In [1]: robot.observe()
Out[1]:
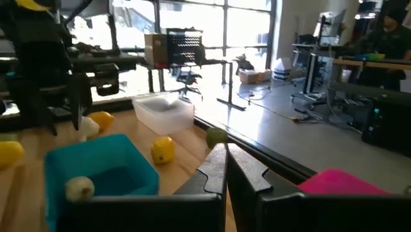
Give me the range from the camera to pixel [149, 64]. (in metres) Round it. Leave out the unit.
2.4

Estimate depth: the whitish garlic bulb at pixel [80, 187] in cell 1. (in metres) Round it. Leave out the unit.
0.3

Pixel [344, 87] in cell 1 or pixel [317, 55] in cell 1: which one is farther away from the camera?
pixel [317, 55] in cell 1

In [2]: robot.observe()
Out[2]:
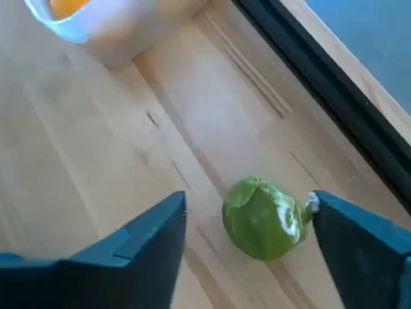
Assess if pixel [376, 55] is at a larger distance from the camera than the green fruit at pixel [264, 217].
Yes

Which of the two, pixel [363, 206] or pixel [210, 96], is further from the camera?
pixel [210, 96]

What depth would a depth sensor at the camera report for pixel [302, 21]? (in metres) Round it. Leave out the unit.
0.2

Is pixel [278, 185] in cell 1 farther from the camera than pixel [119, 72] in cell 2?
No

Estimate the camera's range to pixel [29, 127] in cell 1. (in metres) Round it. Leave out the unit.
0.6

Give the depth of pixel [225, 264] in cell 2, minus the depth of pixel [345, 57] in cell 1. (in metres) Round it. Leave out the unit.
-2.5

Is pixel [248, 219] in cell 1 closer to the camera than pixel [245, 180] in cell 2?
Yes

